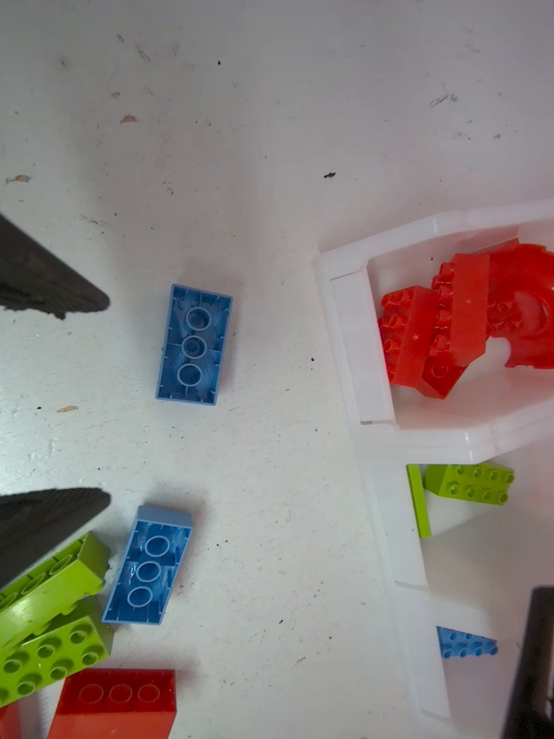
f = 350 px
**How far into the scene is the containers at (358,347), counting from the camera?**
21.1 centimeters

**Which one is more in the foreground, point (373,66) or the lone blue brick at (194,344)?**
the lone blue brick at (194,344)

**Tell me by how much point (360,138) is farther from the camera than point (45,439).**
4.6 centimeters

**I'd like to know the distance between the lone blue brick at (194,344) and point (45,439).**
9.8 centimeters

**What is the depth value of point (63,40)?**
19.8 centimeters

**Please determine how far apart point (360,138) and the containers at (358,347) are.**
14.5 centimeters

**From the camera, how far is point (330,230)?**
24.4 centimeters

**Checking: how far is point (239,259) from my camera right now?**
22.8 centimeters

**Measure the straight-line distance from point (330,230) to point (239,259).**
6.3 centimeters

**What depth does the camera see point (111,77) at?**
20.5 centimeters

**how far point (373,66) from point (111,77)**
15.5 centimeters

